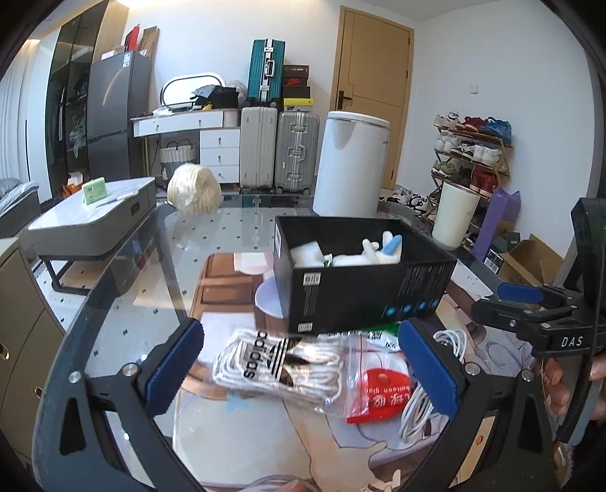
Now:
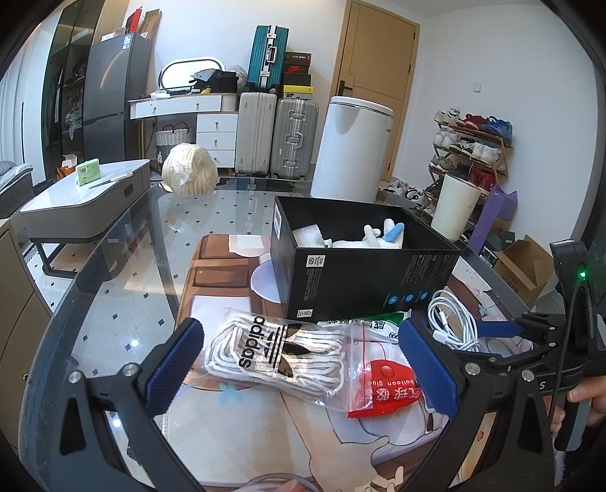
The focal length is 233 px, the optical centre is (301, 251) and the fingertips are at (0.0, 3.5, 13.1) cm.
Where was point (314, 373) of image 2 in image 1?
[313, 382]
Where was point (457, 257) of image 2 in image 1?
[453, 267]
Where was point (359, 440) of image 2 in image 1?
[357, 445]
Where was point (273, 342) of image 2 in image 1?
[275, 354]
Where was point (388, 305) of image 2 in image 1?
[386, 317]
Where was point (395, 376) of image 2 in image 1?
[392, 383]
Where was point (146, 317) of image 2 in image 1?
[156, 332]
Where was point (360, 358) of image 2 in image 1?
[357, 367]
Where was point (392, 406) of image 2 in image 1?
[388, 411]
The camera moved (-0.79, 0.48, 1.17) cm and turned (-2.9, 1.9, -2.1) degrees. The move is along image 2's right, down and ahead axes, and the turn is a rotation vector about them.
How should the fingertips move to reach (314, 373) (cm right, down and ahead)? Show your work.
In image 1: (313, 382)
Lens distortion: noticeable, but triangulation still works here
Corrected for the turn = (313, 382) rotated by (2.9, -1.9, 2.1) degrees = (301, 367)
Shift in x = 301 − 314 = -13 px
Pixels from centre = 301 − 301 = 0 px
Depth = (focal length × move right − pixels from centre × move ahead) / shift = (233 × (-0.79) − 0 × 1.17) / (-13) = (-184.07 − 0) / (-13) = -184.07 / (-13) = 14.2 cm
Right of the camera ≈ 0.9 cm
Down from the camera ≈ 8.3 cm
Offset = (right, down, depth) − fingertips = (0.9, 8.3, 14.2) − (0.0, 3.5, 13.1) = (0.9, 4.8, 1.1) cm
Between the fingers? no
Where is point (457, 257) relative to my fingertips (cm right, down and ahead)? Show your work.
In image 1: (453, 267)
Lens distortion: too large to triangulate
Depth by eye ≈ 19.6 cm
Right of the camera ≈ 15.6 cm
Down from the camera ≈ 0.6 cm
Offset = (right, down, depth) − fingertips = (15.6, 0.6, 19.6) − (0.0, 3.5, 13.1) = (15.6, -2.9, 6.5) cm
Between the fingers? no
